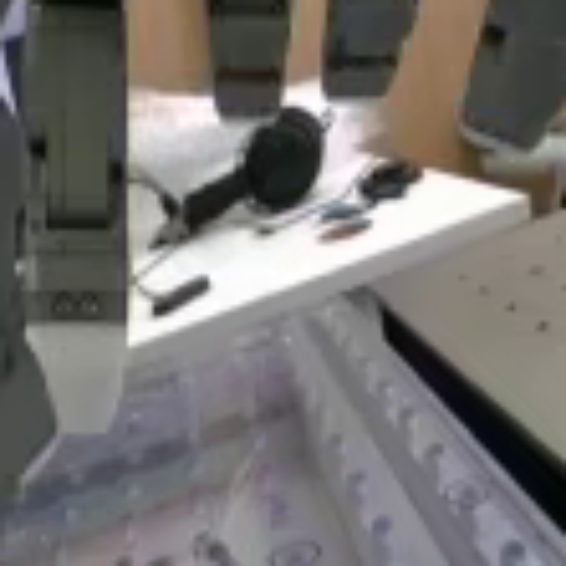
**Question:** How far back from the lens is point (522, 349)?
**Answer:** 27.2 cm.

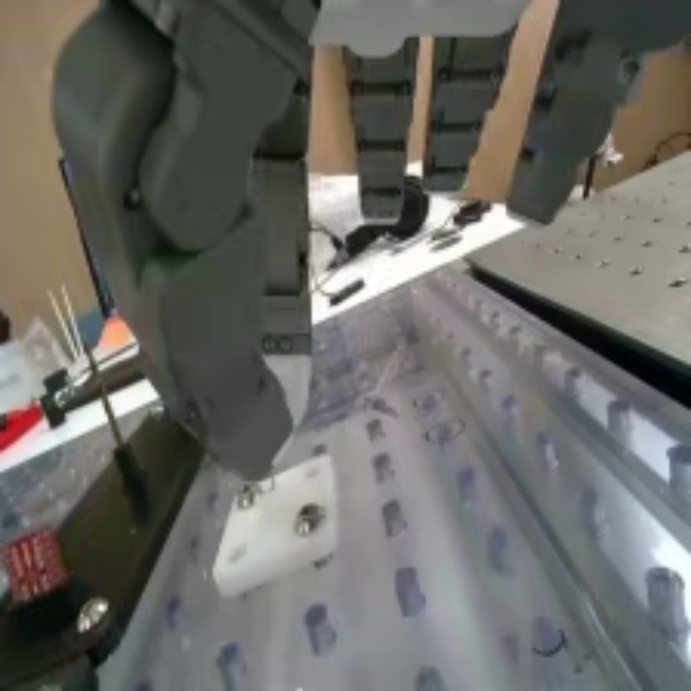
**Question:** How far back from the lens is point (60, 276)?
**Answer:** 271.8 cm.

